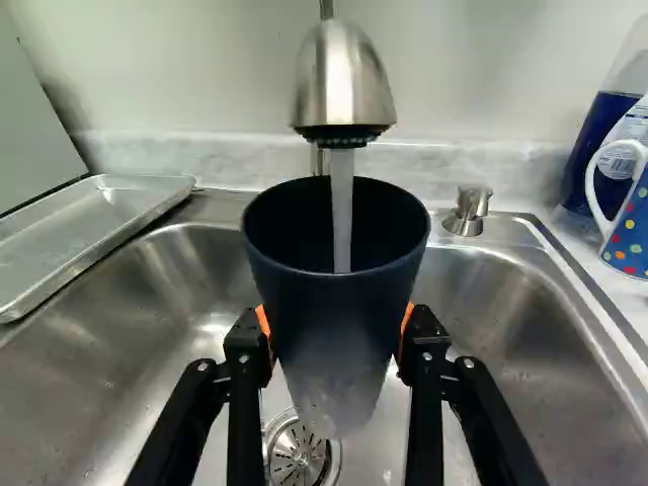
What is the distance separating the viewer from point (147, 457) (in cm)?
8.4

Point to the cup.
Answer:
(338, 323)

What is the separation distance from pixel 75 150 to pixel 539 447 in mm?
804

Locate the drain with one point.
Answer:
[296,457]

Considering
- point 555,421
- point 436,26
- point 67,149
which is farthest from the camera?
point 67,149

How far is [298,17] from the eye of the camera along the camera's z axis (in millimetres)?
321

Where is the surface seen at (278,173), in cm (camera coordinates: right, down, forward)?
(-9.9, -14.5, 43.4)

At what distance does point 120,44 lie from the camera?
0.372 metres

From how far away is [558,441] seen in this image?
214 mm

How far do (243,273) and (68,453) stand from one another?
0.292 metres

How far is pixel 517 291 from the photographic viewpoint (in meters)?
0.289

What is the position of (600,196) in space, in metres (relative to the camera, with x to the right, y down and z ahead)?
(0.323, -0.071, 0.286)

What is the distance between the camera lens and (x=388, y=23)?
311 mm

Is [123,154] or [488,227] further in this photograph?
[123,154]

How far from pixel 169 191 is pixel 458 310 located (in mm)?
525

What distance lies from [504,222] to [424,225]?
1.091ft

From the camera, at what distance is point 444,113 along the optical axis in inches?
14.25

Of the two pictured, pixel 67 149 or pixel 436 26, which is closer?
pixel 436 26

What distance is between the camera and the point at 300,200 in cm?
14.2
